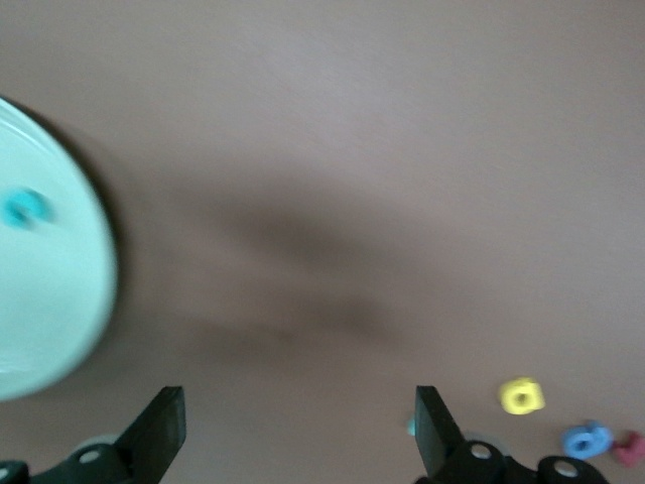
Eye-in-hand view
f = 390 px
From the camera, how far is the green plate @ <50, 303> (m)? No need to be exact. -> Roughly 0.25 meters.
For this image, determine the depth of the spot at <47, 258>. Give it in m. No need to be exact. -> Roughly 0.25 meters.
What distance is there between the green plate @ <50, 303> and the spot at <47, 258> (m)? No need to be exact. -> Roughly 0.03 meters.
does the spot at <73, 157> sit closer to the lens than the spot at <617, 385> does
(yes/no) -> Yes.
Along the viewing direction, how far away is the spot at <179, 279> (m)? No need to be exact. -> Roughly 0.26 meters.
Can you estimate how far the spot at <78, 183> is from the spot at <41, 76> (m)? No need to be exact. -> Roughly 0.07 meters.
